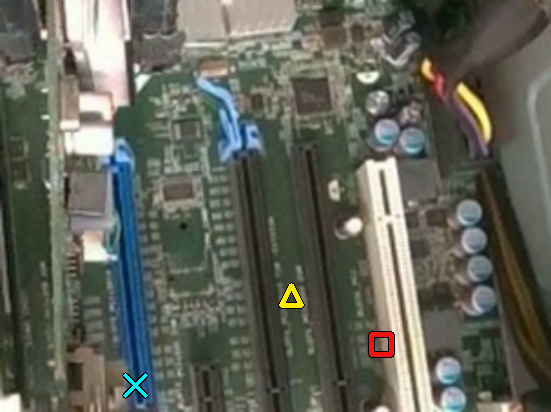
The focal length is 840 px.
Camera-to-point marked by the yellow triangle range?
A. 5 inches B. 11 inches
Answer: B
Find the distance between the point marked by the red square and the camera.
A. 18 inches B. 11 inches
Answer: B
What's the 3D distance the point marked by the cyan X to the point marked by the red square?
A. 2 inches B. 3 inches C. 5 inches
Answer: B
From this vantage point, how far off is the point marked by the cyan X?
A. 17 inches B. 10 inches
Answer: B
